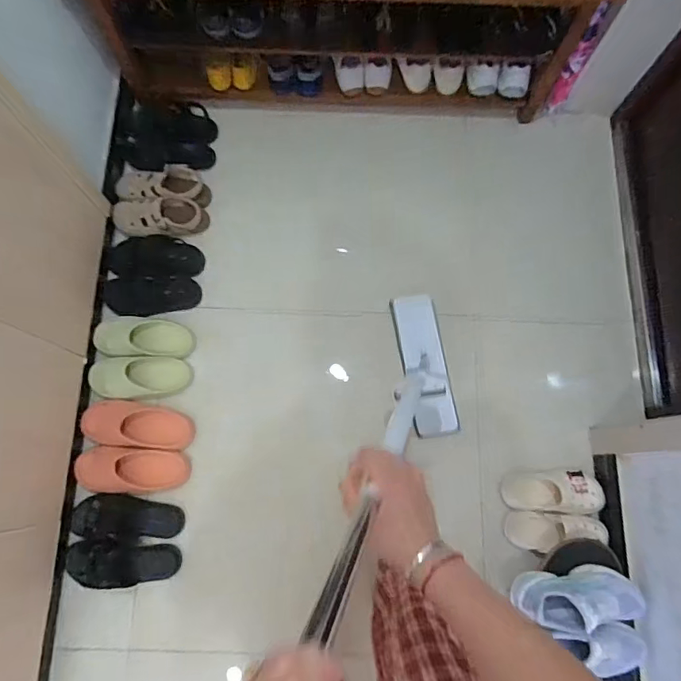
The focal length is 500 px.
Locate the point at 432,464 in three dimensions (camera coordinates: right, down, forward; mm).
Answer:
(225, 302, 1212)

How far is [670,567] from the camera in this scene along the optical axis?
935mm

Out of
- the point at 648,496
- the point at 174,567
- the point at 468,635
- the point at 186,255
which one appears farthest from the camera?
the point at 186,255

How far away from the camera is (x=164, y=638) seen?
1.086 meters

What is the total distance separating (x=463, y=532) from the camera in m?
1.170

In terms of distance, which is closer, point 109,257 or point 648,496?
point 648,496

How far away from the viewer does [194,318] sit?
4.058 ft

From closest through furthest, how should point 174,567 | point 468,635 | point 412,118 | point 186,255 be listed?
point 468,635
point 174,567
point 186,255
point 412,118

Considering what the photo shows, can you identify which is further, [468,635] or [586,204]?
[586,204]

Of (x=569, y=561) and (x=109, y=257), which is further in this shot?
(x=109, y=257)

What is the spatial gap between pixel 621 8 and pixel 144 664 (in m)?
1.781

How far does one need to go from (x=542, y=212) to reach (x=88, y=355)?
1.278 m

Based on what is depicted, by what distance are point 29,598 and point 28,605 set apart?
0.47 inches

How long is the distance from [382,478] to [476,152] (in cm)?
119.9

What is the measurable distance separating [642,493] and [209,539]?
0.946m

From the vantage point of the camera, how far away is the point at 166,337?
1219mm

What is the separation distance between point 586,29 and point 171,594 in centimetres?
161.5

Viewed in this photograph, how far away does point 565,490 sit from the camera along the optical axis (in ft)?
3.666

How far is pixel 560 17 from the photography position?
1.162m

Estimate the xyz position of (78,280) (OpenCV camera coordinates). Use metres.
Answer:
(-0.589, -0.135, 1.121)

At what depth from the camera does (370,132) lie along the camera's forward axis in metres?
1.392

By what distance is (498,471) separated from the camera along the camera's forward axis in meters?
1.161

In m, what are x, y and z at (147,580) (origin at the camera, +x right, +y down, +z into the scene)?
(-0.432, 0.536, 1.115)
